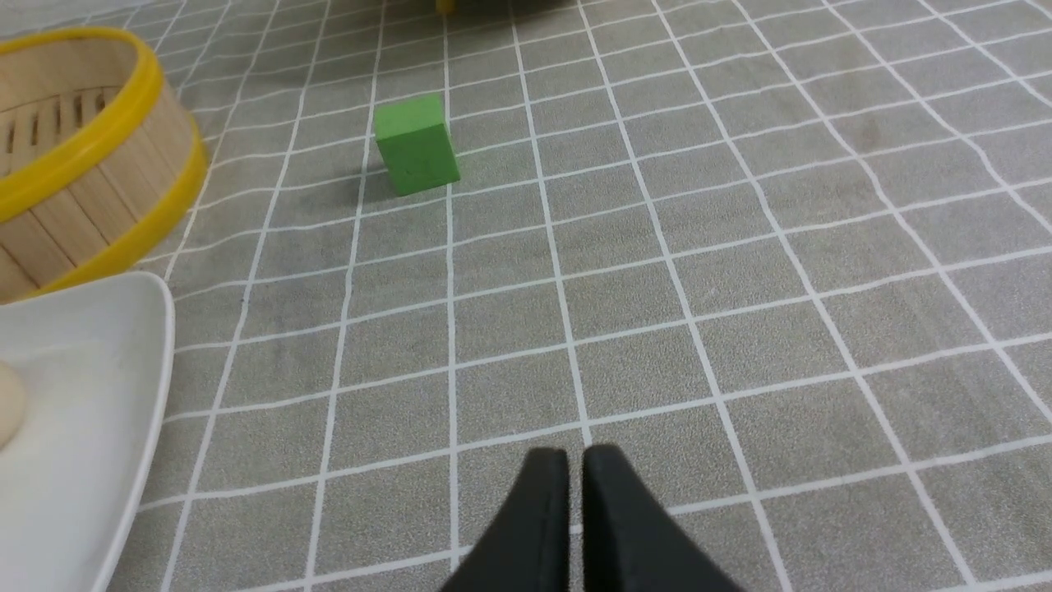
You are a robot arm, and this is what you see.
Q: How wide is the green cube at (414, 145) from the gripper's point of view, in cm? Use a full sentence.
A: From the image, the width of the green cube at (414, 145) is estimated at 3.3 cm.
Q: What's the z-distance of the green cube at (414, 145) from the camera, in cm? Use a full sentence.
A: Measured from the camera, the green cube at (414, 145) is 36.2 cm away.
